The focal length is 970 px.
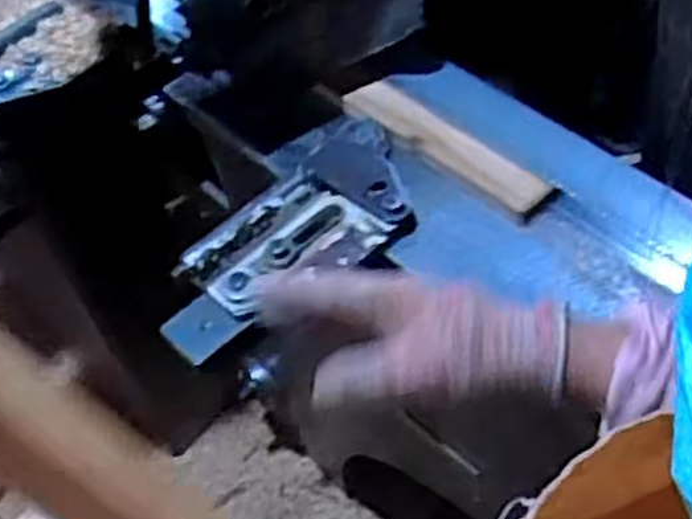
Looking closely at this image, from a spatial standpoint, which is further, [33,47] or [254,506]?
[254,506]

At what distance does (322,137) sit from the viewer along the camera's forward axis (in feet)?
3.024

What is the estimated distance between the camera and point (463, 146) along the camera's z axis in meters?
0.879

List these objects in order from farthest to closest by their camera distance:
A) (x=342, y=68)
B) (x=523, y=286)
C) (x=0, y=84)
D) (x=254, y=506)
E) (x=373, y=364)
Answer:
(x=254, y=506)
(x=0, y=84)
(x=342, y=68)
(x=523, y=286)
(x=373, y=364)

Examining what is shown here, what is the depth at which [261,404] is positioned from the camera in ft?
5.142

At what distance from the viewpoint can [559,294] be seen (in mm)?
793

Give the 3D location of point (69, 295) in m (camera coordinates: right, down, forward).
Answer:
(-0.363, 0.048, 1.305)

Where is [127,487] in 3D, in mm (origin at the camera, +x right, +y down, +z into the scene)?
(-333, 349, 1507)

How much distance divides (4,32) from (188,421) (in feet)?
2.327

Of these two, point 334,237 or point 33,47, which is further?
point 33,47

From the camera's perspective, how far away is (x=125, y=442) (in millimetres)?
1511

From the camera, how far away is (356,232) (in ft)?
2.749

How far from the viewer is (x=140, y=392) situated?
4.851ft

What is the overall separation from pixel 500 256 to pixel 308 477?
813 millimetres

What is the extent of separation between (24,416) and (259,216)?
74.7cm

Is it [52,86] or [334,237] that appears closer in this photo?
[334,237]

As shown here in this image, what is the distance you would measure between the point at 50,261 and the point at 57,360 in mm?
198

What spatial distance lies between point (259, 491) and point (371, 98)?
0.803 metres

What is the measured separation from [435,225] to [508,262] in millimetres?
71

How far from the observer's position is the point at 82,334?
4.477 ft

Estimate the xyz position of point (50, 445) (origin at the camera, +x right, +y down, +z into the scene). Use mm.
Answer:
(-430, 272, 1447)

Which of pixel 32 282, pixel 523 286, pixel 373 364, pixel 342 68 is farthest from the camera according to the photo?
pixel 32 282

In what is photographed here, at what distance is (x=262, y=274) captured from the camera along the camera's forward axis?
81.5 centimetres
